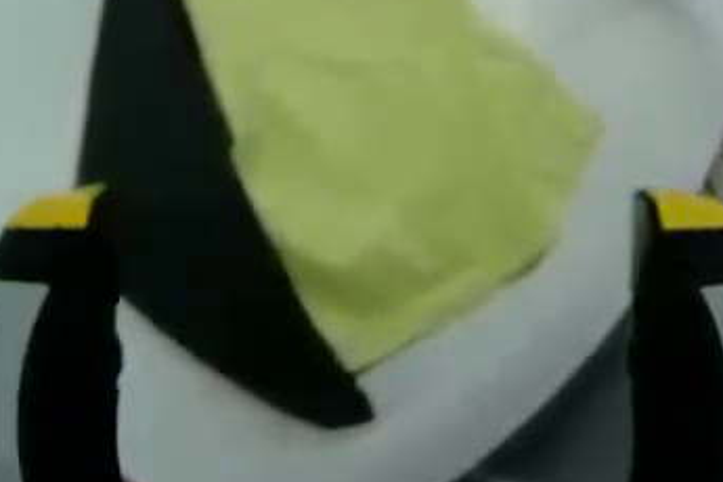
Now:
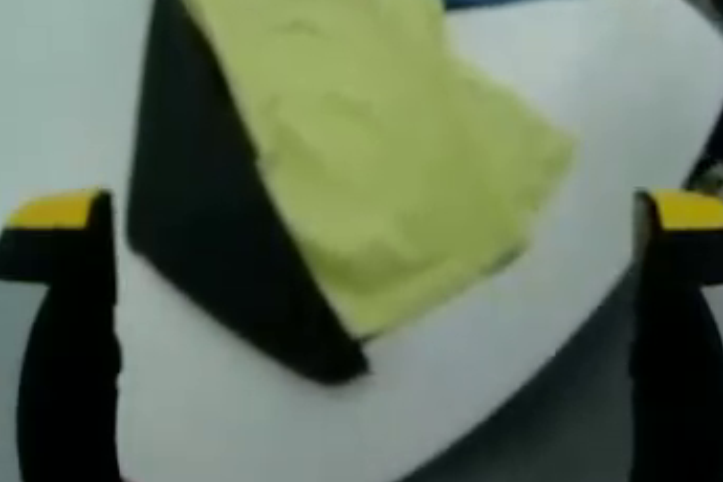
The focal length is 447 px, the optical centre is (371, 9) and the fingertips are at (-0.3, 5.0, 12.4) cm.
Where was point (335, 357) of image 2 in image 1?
[330, 399]
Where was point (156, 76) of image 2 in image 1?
[113, 33]
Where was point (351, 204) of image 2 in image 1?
[347, 195]
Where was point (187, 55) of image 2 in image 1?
[152, 7]
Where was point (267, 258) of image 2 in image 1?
[243, 272]
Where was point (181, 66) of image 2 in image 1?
[144, 21]
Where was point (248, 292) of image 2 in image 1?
[220, 318]
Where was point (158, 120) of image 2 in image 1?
[113, 91]
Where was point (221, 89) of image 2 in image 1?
[191, 51]
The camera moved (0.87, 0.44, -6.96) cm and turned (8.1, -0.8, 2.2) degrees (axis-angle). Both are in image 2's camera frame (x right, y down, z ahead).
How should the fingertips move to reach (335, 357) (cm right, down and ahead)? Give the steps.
Match in image 1: (330, 399)
Lens distortion: too large to triangulate
Depth ≈ 18.6 cm
Right of the camera ≈ -1.9 cm
Down from the camera ≈ 18.7 cm
Offset = (right, down, depth) − fingertips = (-1.9, 18.7, 18.6) − (-0.3, 5.0, 12.4) = (-1.6, 13.7, 6.2) cm
Between the fingers? no
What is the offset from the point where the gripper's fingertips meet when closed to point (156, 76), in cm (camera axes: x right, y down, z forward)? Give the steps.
Match in image 1: (113, 33)
Lens distortion: too large to triangulate
Depth ≈ 31.9 cm
Right of the camera ≈ -16.9 cm
Down from the camera ≈ 5.3 cm
Offset = (right, down, depth) − fingertips = (-16.9, 5.3, 31.9) − (-0.3, 5.0, 12.4) = (-16.6, 0.3, 19.5) cm
Between the fingers? no
